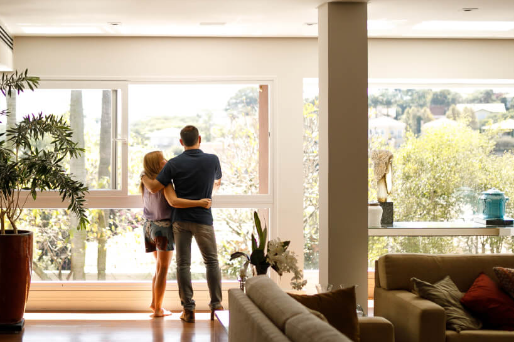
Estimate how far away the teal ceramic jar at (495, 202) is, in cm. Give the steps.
Edges: (493, 188), (493, 220)
Real size ≈ 27.8 cm
Size in the image = 220 − 188 = 32 px
Focal length ≈ 650 px
Distance from the camera = focal length × real size ÷ size in the image = 650 × 27.8 ÷ 32 = 564.7 cm
